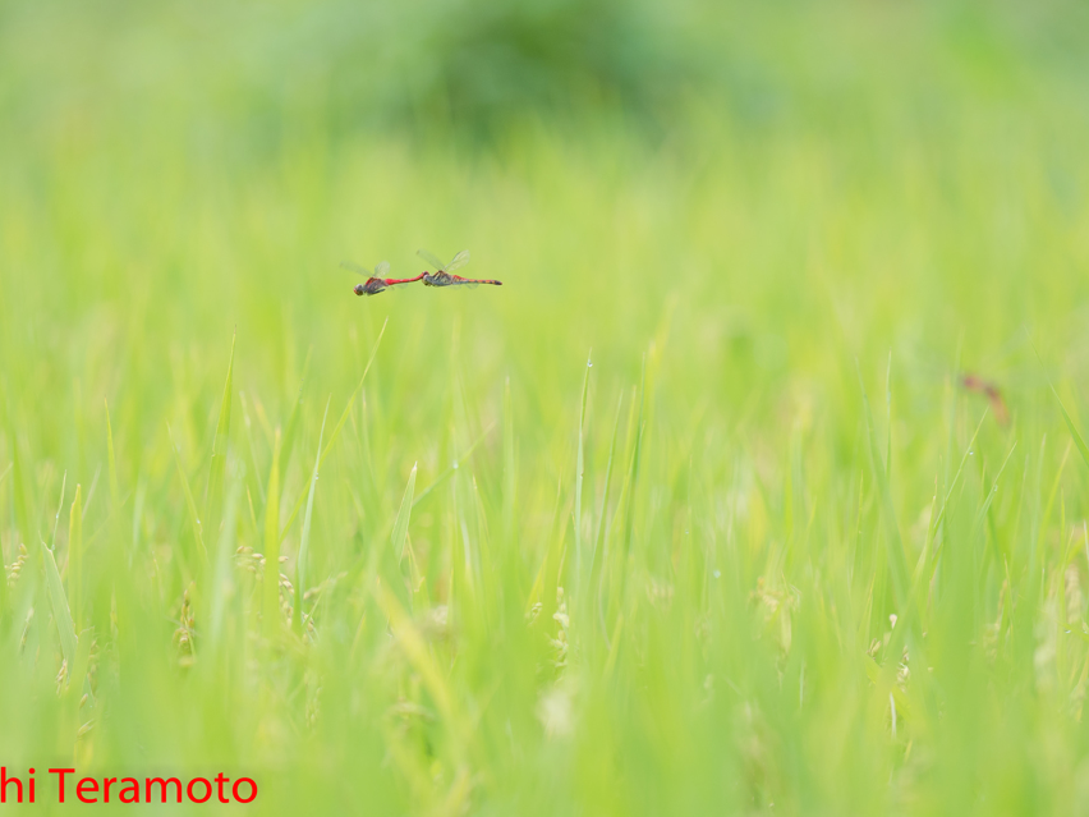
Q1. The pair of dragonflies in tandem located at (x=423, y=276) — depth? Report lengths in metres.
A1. about 0.691m

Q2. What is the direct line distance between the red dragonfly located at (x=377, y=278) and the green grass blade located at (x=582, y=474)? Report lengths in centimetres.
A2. about 12.7cm

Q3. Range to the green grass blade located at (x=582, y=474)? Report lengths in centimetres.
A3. about 67.1cm

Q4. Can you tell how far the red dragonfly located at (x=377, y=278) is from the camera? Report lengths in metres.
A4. about 0.677m

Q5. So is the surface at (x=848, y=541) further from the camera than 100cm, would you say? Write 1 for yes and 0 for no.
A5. 0

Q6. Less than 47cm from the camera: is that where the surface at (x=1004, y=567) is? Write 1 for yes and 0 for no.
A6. 0

